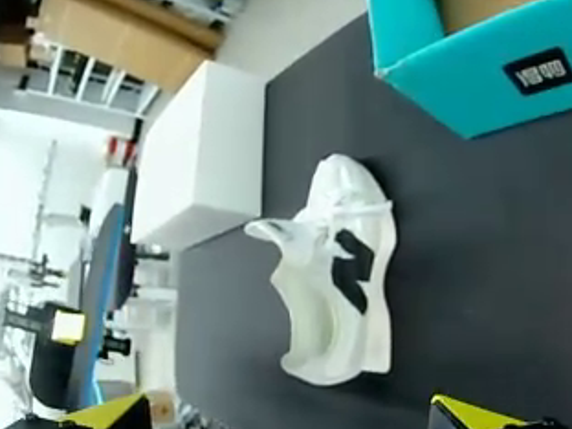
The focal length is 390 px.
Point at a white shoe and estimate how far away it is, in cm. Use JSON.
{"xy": [336, 246], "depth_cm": 43.7}
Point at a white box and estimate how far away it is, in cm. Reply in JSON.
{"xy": [198, 191], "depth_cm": 62.6}
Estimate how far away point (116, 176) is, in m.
1.790
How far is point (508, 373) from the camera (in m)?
0.325
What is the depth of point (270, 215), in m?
0.683
